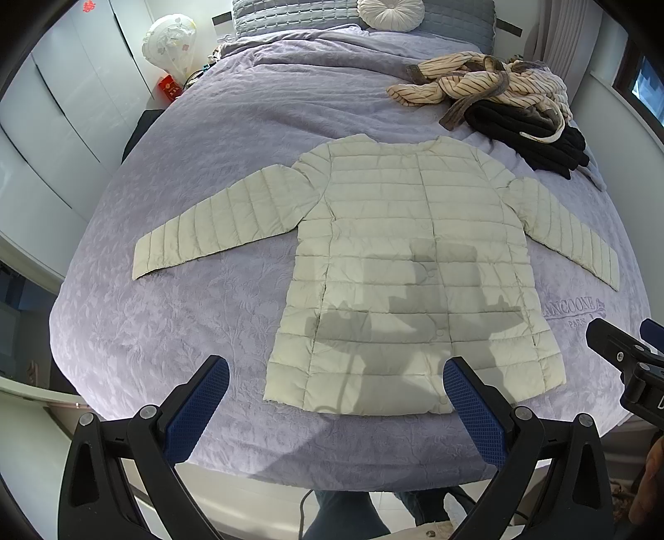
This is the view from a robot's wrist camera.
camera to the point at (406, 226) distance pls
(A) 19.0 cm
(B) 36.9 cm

B

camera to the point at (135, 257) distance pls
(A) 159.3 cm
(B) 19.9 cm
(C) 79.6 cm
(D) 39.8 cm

D

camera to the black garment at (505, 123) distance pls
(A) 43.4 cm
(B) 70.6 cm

A

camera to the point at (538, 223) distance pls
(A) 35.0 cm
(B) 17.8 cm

A

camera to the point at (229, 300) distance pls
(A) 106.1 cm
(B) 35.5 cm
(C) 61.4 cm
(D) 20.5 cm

B

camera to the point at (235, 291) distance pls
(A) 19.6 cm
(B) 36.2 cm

B

